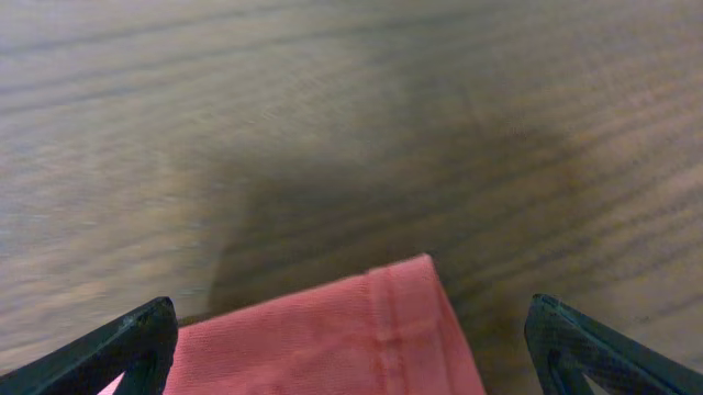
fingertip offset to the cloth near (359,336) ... 4 mm right / 12 mm down / 8 mm forward
